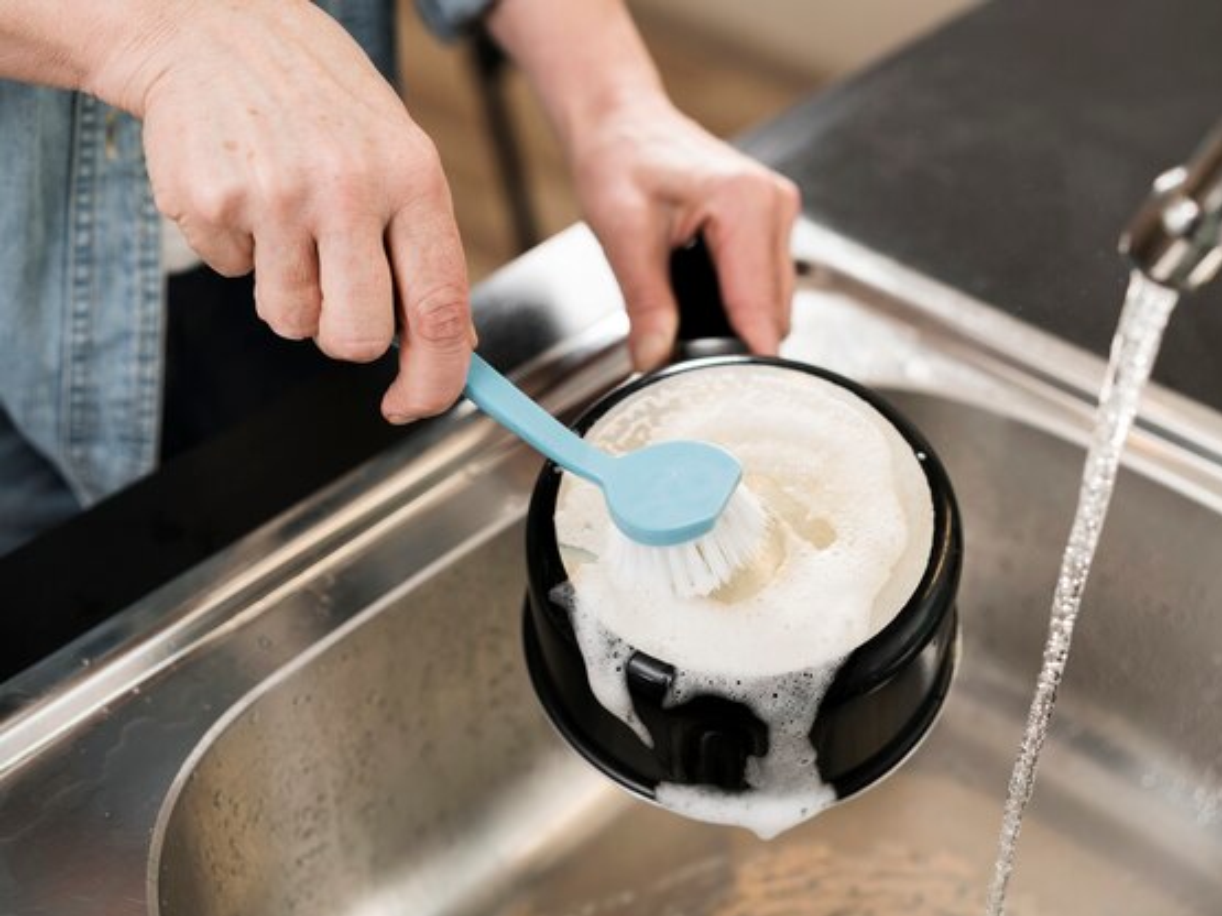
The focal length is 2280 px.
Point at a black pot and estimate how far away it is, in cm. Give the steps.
Pixel: (729, 727)
Opposite edges: (527, 666), (954, 644)
Size in pixels = sqrt((954 - 527)^2 + (666 - 644)^2) = 428 px
Actual size ≈ 17.4 cm
Distance = focal length * actual size / size in pixels = 2280 * 17.4 / 428 = 92.7 cm
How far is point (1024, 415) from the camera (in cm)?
116.4
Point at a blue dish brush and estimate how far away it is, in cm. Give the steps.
Pixel: (646, 494)
Opposite edges: (470, 379), (749, 562)
Size in pixels = sqrt((749 - 470)^2 + (562 - 379)^2) = 334 px
Actual size ≈ 13.4 cm
Distance = focal length * actual size / size in pixels = 2280 * 13.4 / 334 = 91.5 cm
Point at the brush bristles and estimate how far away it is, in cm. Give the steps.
Pixel: (694, 553)
Opposite edges: (615, 578), (769, 525)
Size in pixels = sqrt((769 - 615)^2 + (578 - 525)^2) = 163 px
Actual size ≈ 6.5 cm
Distance = focal length * actual size / size in pixels = 2280 * 6.5 / 163 = 90.9 cm
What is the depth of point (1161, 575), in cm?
115.5
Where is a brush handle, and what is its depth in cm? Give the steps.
Pixel: (533, 421)
Opposite edges: (470, 373), (604, 476)
Size in pixels = sqrt((604 - 470)^2 + (476 - 373)^2) = 169 px
Actual size ≈ 7.0 cm
Distance = focal length * actual size / size in pixels = 2280 * 7.0 / 169 = 94.4 cm
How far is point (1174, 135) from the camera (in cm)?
130.5
